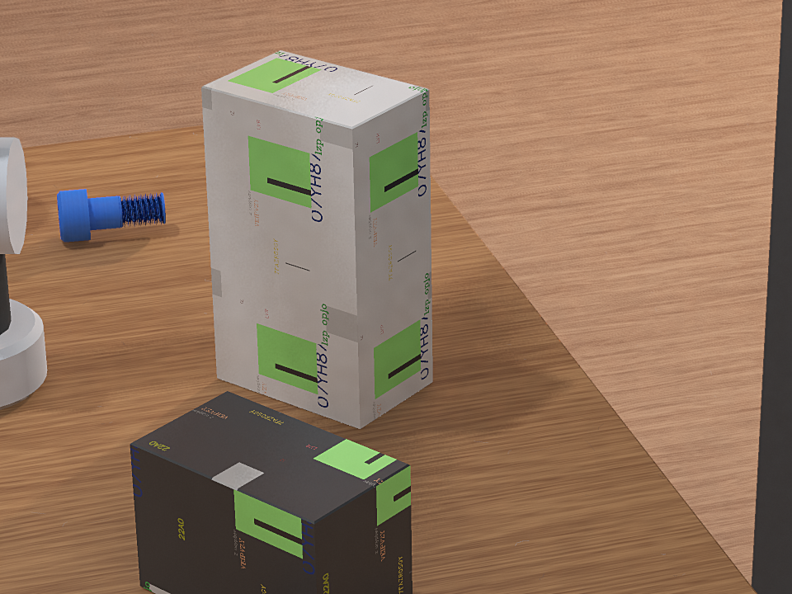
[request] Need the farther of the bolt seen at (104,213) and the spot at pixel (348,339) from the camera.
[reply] The bolt seen at (104,213).
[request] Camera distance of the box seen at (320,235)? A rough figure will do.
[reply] ~4 feet.
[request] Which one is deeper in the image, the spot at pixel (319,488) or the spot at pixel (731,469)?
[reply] The spot at pixel (731,469).
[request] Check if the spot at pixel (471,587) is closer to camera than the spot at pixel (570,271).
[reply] Yes.
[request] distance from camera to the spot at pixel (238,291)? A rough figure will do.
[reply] ~4 feet.
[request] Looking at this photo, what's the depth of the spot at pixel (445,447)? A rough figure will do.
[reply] ~4 feet.
